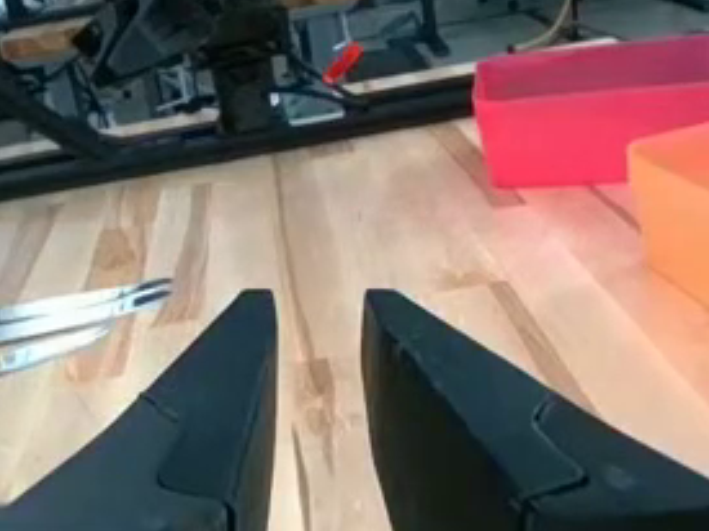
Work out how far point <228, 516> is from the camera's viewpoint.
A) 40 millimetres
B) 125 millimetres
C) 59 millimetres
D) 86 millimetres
C) 59 millimetres
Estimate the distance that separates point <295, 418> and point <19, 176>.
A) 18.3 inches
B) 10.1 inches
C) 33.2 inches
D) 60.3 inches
A) 18.3 inches
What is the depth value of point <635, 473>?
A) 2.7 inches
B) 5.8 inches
A) 2.7 inches
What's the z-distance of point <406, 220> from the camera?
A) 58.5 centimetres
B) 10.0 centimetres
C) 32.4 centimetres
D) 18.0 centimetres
A) 58.5 centimetres
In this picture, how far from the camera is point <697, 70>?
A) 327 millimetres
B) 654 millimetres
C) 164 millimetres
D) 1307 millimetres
B) 654 millimetres
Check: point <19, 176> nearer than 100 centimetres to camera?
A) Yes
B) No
A) Yes
